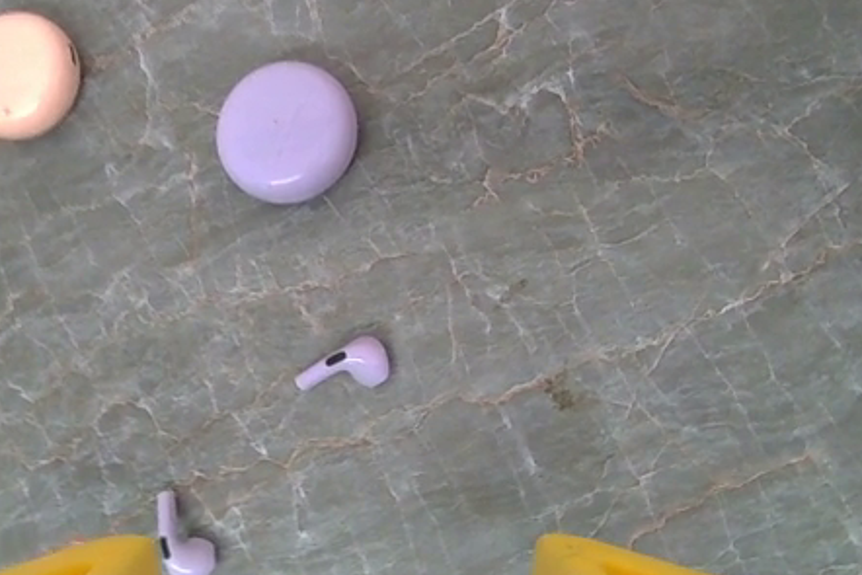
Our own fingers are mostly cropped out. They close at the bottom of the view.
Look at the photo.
Question: tcp to the pale earbud at (361, 357) along the approach axis, how far
Answer: 0.142 meters

Question: How much do the fingers need to go left or right to get in line with the pale earbud at (361, 357)?
Answer: 0.006 meters right

